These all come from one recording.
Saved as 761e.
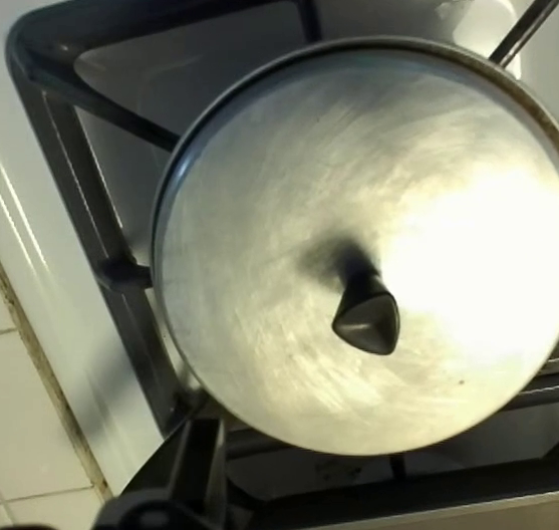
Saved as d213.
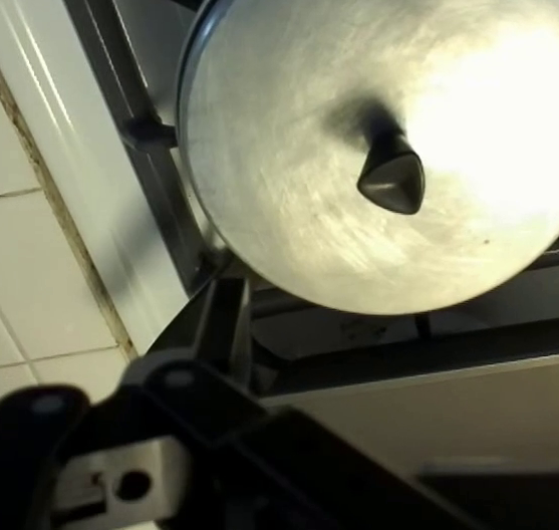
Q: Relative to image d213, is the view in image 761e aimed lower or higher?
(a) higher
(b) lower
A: a
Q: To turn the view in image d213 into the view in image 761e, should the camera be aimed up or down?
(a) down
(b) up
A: b
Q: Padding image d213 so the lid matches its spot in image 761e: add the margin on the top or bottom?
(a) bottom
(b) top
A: b
